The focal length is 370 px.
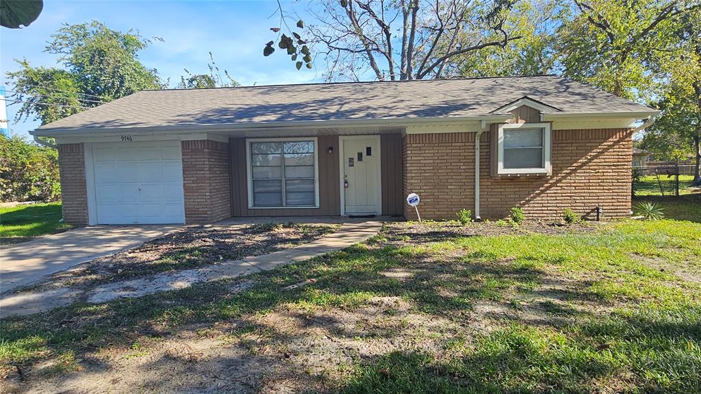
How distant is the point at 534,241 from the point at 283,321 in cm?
477

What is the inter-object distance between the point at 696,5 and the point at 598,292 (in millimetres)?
16907

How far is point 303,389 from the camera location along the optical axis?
7.57 feet

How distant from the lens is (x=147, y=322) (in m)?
3.35

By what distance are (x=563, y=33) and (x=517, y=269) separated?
1688cm

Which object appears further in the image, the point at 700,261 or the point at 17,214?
the point at 17,214

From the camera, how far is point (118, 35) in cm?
3334

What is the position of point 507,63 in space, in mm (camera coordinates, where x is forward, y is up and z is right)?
(19375, 6908, 8151)

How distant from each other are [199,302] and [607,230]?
24.2ft

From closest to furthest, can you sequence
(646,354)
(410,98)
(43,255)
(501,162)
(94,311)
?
1. (646,354)
2. (94,311)
3. (43,255)
4. (501,162)
5. (410,98)

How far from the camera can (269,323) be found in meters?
3.27

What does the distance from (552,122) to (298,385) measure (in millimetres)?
8166

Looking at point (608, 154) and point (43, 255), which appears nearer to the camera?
point (43, 255)

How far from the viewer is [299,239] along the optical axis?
23.4 ft

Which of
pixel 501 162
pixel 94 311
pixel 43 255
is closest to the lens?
pixel 94 311

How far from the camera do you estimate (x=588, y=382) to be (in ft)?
7.61

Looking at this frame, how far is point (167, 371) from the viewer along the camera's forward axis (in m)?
2.54

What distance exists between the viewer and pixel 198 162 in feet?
29.6

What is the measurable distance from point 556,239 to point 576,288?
2.74 metres

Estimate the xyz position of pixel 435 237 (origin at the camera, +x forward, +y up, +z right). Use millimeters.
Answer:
(7000, -751, 1585)

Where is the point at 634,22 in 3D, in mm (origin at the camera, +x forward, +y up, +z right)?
(14336, 6688, 10893)

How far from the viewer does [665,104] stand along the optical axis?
16016mm

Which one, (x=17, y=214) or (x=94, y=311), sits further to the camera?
(x=17, y=214)
